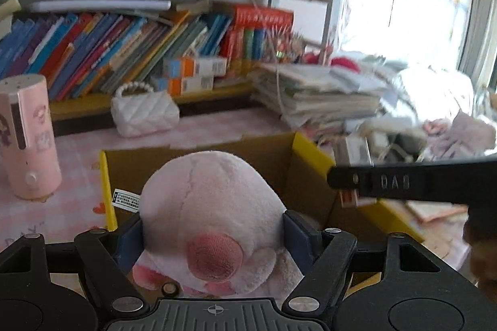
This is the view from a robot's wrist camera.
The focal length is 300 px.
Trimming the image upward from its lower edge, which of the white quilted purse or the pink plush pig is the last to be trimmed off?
the white quilted purse
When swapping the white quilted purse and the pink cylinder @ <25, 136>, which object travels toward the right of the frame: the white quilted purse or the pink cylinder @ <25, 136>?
the pink cylinder
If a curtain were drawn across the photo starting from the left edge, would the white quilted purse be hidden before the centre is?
yes
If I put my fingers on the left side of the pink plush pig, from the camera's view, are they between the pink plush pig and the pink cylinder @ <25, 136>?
yes
